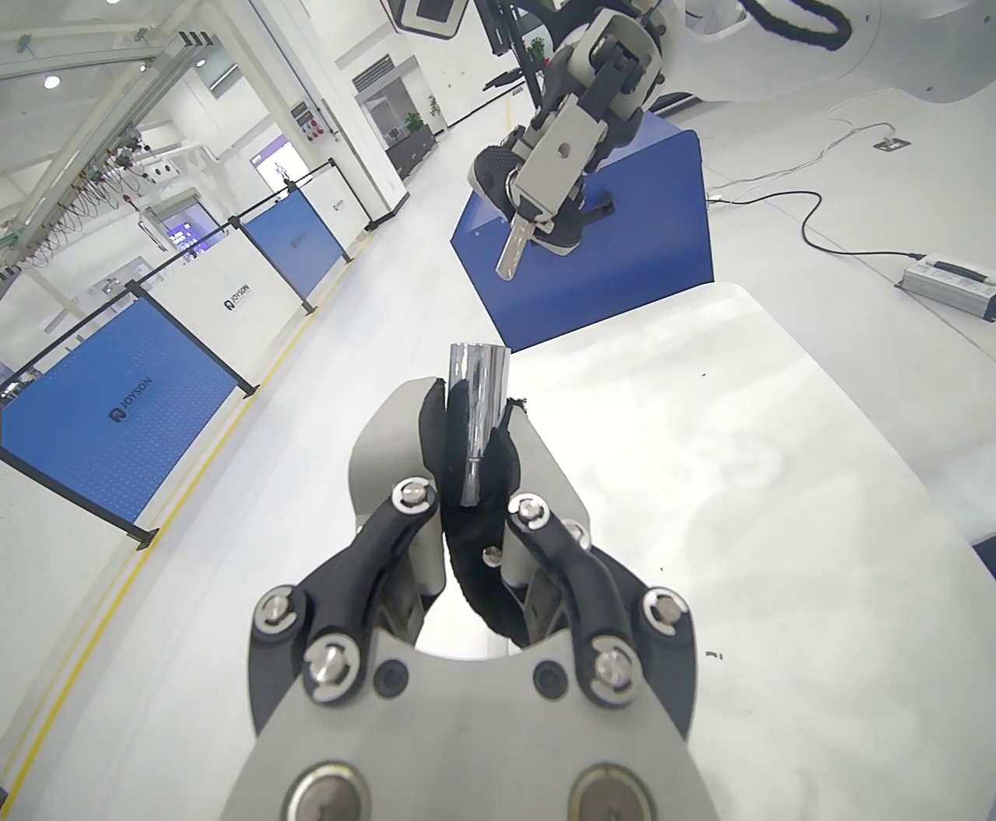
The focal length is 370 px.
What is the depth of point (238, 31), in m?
3.649
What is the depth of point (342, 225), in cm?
521.9
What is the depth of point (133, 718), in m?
1.337
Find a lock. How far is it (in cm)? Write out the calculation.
Location: (478, 404)
Edge pixels: (467, 505), (481, 344)
Apparent size = √((481 − 467)² + (505 − 344)²) = 162 px
Real size ≈ 5.0 cm
Distance = focal length × real size ÷ apparent size = 370 × 5.0 ÷ 162 = 11.4 cm
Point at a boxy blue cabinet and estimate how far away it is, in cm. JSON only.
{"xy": [591, 265], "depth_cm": 64.8}
